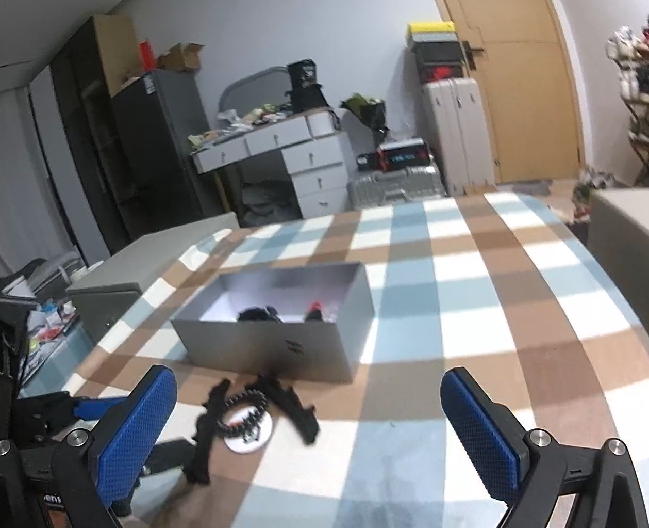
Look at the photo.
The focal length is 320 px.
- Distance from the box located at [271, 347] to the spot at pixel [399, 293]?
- About 6.4 in
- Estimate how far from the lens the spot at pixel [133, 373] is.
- About 12.9 in
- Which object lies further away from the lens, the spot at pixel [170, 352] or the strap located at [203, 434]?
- The spot at pixel [170, 352]
